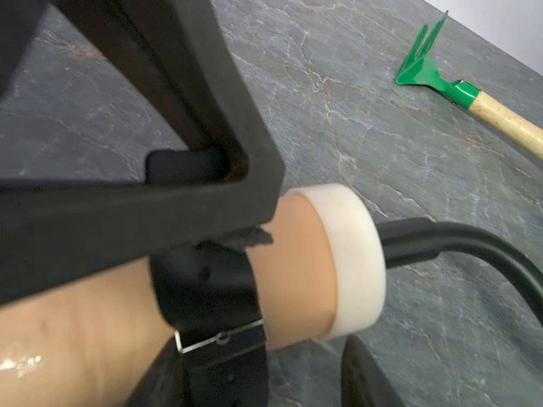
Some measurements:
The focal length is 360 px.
<question>What's the range from the camera to the metal buckle? No need to be exact. Write 'none' for anything that's not in the picture.</question>
<answer>9 centimeters</answer>
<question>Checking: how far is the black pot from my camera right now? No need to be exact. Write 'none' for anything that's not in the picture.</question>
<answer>none</answer>
